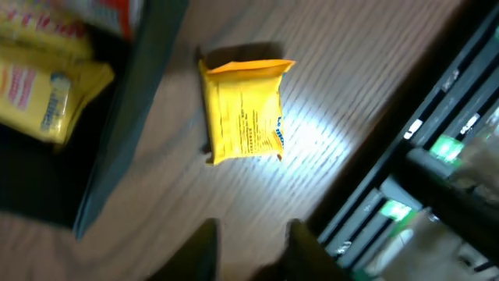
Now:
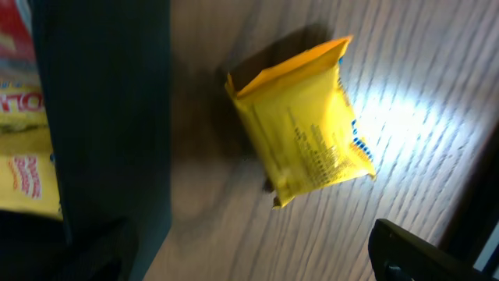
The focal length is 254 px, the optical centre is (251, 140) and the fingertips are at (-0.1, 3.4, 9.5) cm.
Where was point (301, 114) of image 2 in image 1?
[248, 100]
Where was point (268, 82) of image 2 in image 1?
[232, 71]
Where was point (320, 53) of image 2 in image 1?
[272, 64]
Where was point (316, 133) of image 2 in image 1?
[254, 116]
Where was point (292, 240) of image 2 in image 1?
[210, 196]
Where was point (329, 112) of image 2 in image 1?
[266, 105]
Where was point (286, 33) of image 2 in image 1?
[254, 42]
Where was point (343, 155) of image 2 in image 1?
[267, 137]
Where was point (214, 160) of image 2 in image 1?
[169, 117]
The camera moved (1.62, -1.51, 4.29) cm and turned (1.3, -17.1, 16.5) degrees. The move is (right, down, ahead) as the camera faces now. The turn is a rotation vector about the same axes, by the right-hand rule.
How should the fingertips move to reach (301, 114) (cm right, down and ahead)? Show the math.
Same point in image 1: (248, 100)
Lens distortion: small
Without the rotation = (248, 100) rotated by (-1.3, 17.1, -16.5) degrees = (314, 96)
Shift in y = 96 - 114 = -18 px
Pixels from centre = 96 - 140 = -44 px
Depth = (focal length * move down - pixels from centre * move ahead) / shift = (254 * (-1.51) - (-44) * 4.29) / (-18) = (-383.54 - (-188.76)) / (-18) = -194.78 / (-18) = 10.8 cm
Right of the camera = (x - centre x) * depth / focal length = (301 - 251) * 10.8 / 254 = 2.1 cm
Down from the camera = (y - centre y) * depth / focal length = (114 - 140) * 10.8 / 254 = -1.1 cm
Offset = (right, down, depth) - fingertips = (2.1, -1.1, 10.8) - (-0.1, 3.4, 9.5) = (2.2, -4.5, 1.3) cm
If I closed now, would that point be between the fingertips? no
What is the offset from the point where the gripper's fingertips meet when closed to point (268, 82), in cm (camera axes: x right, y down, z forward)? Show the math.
Same point in image 1: (232, 71)
Lens distortion: small
Without the rotation = (232, 71) rotated by (-1.3, 17.1, -16.5) degrees = (289, 74)
Shift in x = 289 - 268 = 21 px
Pixels from centre = 289 - 251 = 38 px
Depth = (focal length * move right - pixels from centre * move ahead) / shift = (254 * 1.62 - 38 * 4.29) / 21 = (411.48 - 163.02) / 21 = 248.46 / 21 = 11.8 cm
Right of the camera = (x - centre x) * depth / focal length = (268 - 251) * 11.8 / 254 = 0.8 cm
Down from the camera = (y - centre y) * depth / focal length = (82 - 140) * 11.8 / 254 = -2.7 cm
Offset = (right, down, depth) - fingertips = (0.8, -2.7, 11.8) - (-0.1, 3.4, 9.5) = (0.9, -6.1, 2.3) cm
If I closed now, would that point be between the fingertips? no
